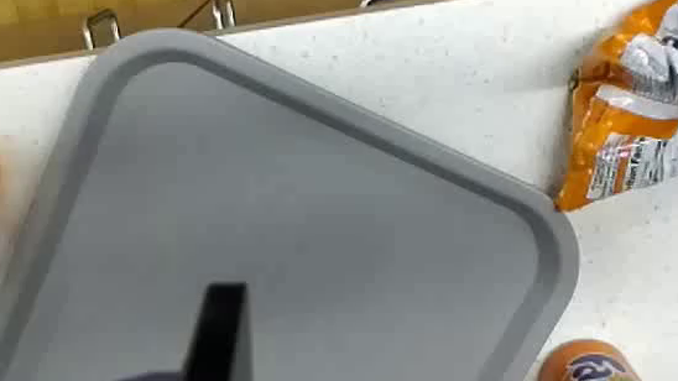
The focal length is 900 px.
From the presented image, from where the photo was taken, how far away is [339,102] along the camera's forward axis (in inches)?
19.39

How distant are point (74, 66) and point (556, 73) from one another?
0.267m

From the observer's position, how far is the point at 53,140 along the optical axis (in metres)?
0.511

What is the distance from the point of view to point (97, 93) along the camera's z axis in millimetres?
485

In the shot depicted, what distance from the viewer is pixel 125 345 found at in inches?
21.56

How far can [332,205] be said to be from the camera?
52.5cm

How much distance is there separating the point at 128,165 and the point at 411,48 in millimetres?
173

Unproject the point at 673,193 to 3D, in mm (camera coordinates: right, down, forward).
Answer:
(195, 2, 531)

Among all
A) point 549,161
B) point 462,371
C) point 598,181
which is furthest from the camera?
point 462,371

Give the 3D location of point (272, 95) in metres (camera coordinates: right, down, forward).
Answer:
(-0.037, -0.052, 0.497)

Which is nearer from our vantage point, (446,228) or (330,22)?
(330,22)

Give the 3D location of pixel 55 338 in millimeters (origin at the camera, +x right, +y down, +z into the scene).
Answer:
(-173, 90, 545)

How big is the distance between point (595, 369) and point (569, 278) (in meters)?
0.053

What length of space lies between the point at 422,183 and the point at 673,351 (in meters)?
0.194

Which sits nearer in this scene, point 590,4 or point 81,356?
point 590,4

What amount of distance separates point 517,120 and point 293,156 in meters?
0.129

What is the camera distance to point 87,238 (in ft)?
1.728

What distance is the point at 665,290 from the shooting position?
0.549 metres

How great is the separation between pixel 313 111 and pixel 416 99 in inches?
2.33

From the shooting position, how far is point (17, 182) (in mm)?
518

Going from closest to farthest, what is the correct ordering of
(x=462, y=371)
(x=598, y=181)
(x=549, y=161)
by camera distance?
1. (x=598, y=181)
2. (x=549, y=161)
3. (x=462, y=371)

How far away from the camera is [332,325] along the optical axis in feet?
1.796

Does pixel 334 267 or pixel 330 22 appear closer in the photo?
pixel 330 22
